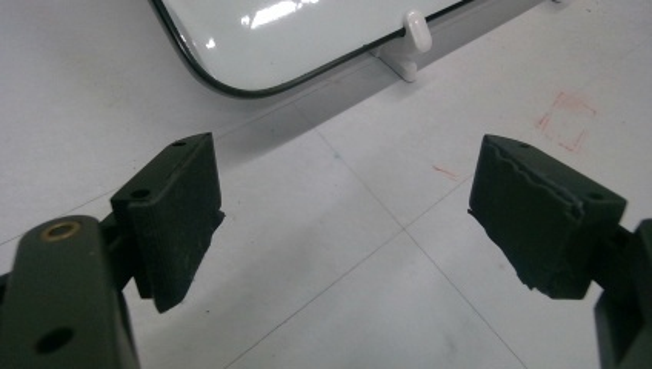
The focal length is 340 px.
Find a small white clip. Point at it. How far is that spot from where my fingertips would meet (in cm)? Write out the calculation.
Where the fingertips would meet: pixel (340, 170), depth ≈ 10.8 cm
Small white clip: pixel (397, 51), depth ≈ 19.7 cm
Forward = object depth - fingertip depth = 19.7 - 10.8 = 8.9 cm
Right of the fingertips ≈ 3.7 cm
Down from the fingertips ≈ -7.4 cm
Total distance = √(forward² + right² + down²) = √(8.9² + 3.7² + (-7.4)²) = 12.2 cm
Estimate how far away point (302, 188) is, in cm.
16.4
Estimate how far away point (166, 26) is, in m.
0.132
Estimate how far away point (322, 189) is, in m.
0.165
